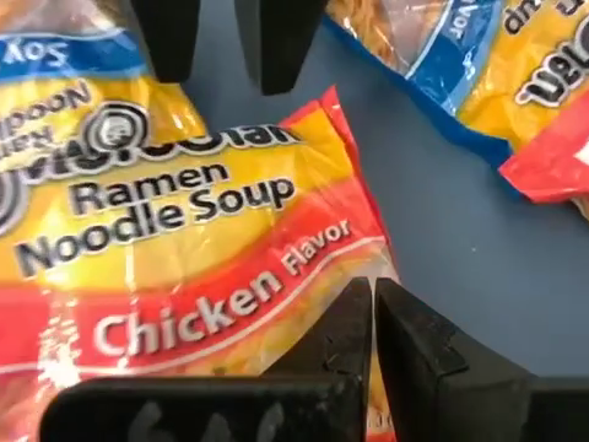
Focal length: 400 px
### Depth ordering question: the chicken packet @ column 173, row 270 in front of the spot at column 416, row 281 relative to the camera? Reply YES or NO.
YES

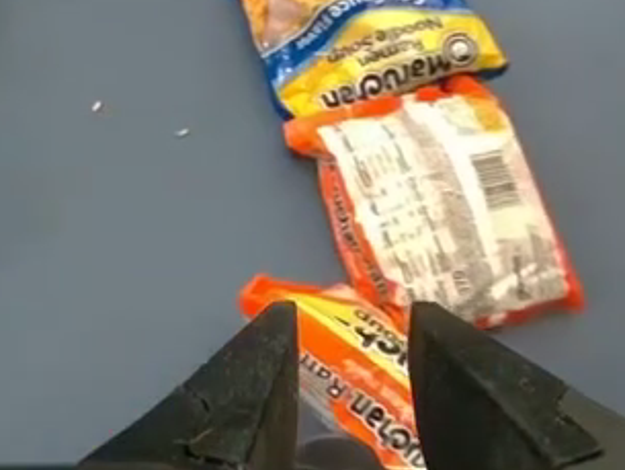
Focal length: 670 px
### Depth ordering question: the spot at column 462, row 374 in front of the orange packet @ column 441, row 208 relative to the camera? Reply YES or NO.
YES

